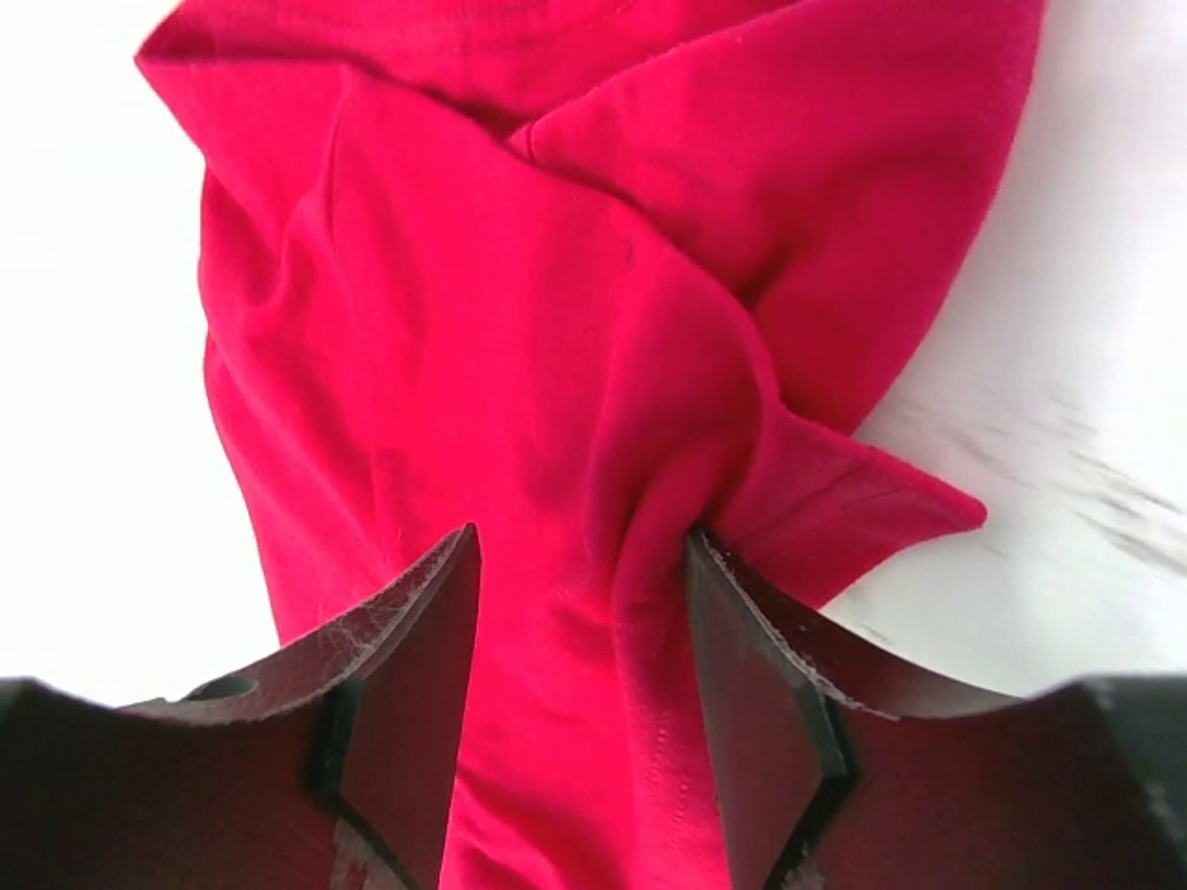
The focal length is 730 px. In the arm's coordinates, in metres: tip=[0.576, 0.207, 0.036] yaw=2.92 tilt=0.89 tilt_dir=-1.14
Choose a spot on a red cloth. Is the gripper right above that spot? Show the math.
Red cloth: pixel (538, 254)
Going straight down, the gripper lands at: (599, 539)
Offset right in the image ≈ -0.014 m
Offset up in the image ≈ 0.059 m
Image right, in the arm's axes = (cos(yaw), sin(yaw)) = (cos(2.92), sin(2.92)) = (-0.976, 0.220)
Image up, in the arm's axes = (-sin(yaw), cos(yaw)) = (-0.220, -0.976)
Move = offset right · image right + offset up · image up = -0.014 · (-0.976, 0.220) + 0.059 · (-0.220, -0.976) = (0.001, -0.061) m
New position = tip + move = (0.576, 0.207) + (0.001, -0.061) = (0.577, 0.146) m
Length of the move = √(0.001² + (-0.061)²) = 0.061 m
Lined up (within 0.02 m)? 0.061 ≥ 0.02, so no
